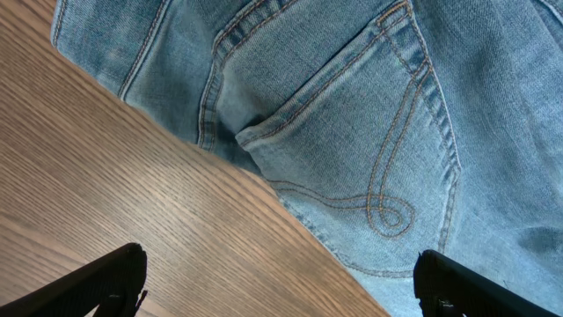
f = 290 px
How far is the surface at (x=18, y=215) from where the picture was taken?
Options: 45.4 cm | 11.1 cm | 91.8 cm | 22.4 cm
22.4 cm
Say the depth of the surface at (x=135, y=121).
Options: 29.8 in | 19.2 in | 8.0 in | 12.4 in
8.0 in
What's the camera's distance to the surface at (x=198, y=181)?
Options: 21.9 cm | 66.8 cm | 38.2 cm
21.9 cm
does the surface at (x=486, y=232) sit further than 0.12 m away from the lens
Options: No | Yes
Yes
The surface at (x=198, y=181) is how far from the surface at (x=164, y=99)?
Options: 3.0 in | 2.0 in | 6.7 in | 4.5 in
3.0 in
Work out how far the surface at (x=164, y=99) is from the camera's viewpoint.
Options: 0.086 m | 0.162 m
0.162 m
